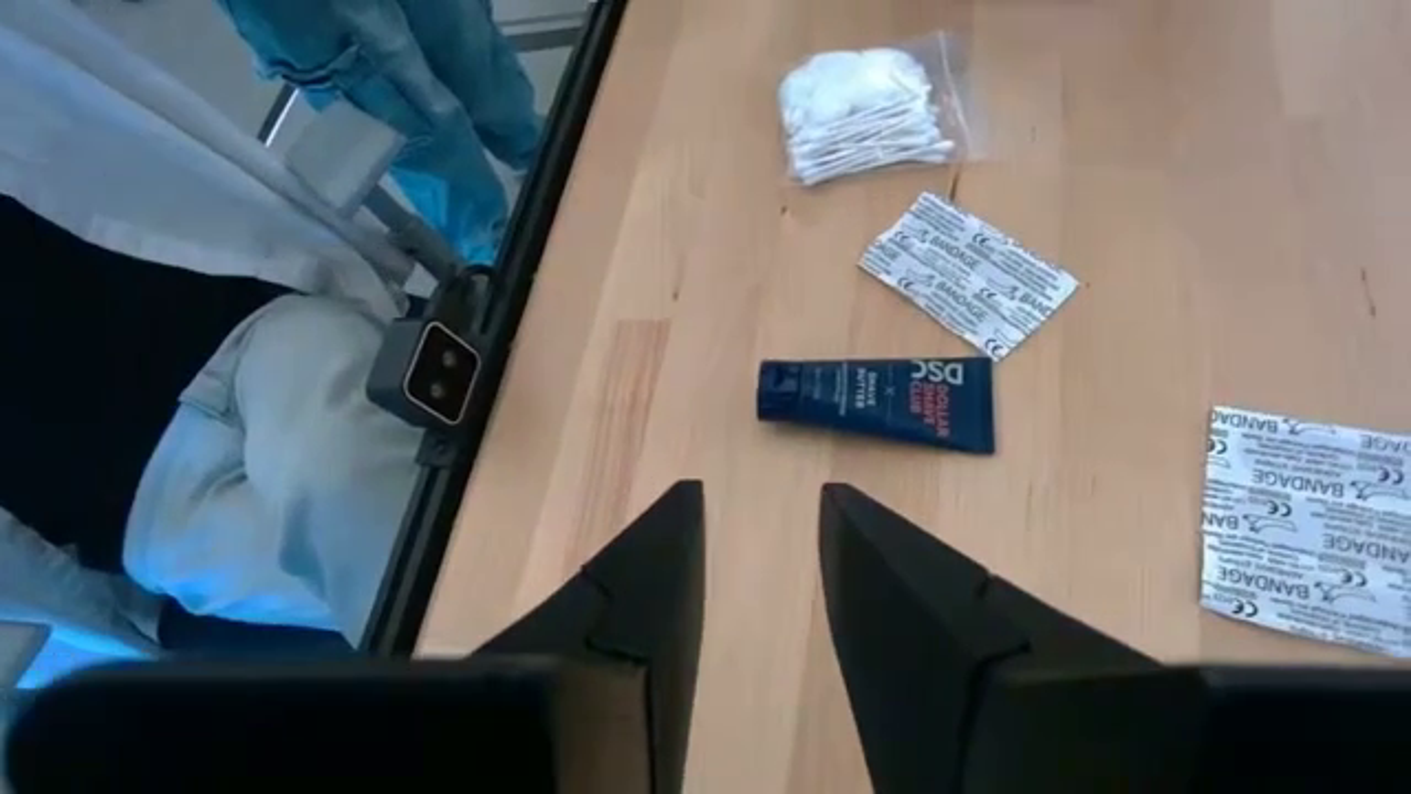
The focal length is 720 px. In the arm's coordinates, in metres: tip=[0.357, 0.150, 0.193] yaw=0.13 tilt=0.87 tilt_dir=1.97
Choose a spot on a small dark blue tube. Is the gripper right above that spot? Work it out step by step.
Small dark blue tube: at (918, 400)
Where the gripper would land: (884, 663)
Offset right in the picture ~ 0.026 m
Offset up in the picture ~ 0.106 m
Picture right, in the arm's axes = (cos(yaw), sin(yaw)) = (cos(0.13), sin(0.13)) = (0.992, 0.130)
Picture up, in the arm's axes = (-sin(yaw), cos(yaw)) = (-0.130, 0.992)
Move = offset right * picture right + offset up * picture up = 0.026 * (0.992, 0.130) + 0.106 * (-0.130, 0.992) = (0.012, 0.109) m
New position = tip + move = (0.357, 0.150) + (0.012, 0.109) = (0.369, 0.259) m
Length of the move = sqrt(0.012**2 + 0.109**2) = 0.110 m
Lined up (within 0.02 m)? 0.110 >= 0.02, so no
